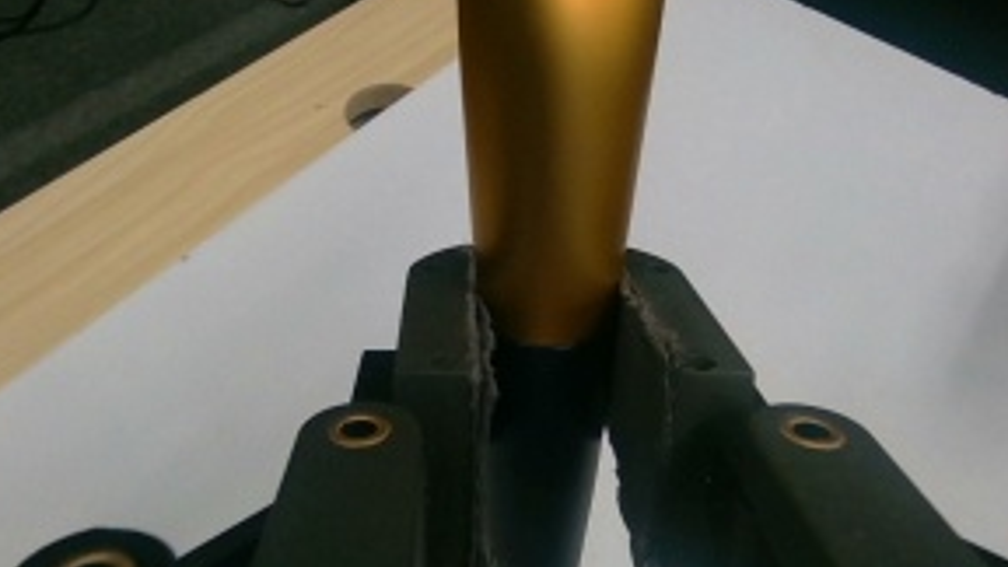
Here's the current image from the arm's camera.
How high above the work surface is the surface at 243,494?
2 centimeters
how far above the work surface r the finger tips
19 centimeters
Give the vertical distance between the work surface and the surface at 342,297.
2 centimeters
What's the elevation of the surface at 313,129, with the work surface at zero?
0 centimeters
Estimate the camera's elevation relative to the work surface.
29 centimeters
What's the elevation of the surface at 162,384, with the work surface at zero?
2 centimeters
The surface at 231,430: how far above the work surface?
2 centimeters
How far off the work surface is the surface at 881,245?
2 centimeters
